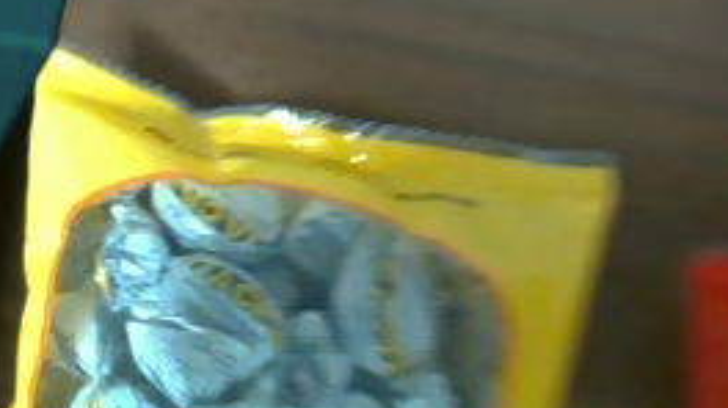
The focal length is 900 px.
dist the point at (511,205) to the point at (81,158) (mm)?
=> 79 millimetres
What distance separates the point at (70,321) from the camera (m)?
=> 0.152 metres
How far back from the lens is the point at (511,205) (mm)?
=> 166 millimetres
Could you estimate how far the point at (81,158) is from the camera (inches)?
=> 6.3 inches
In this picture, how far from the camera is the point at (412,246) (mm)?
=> 158 millimetres
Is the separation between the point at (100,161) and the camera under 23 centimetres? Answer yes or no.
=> Yes
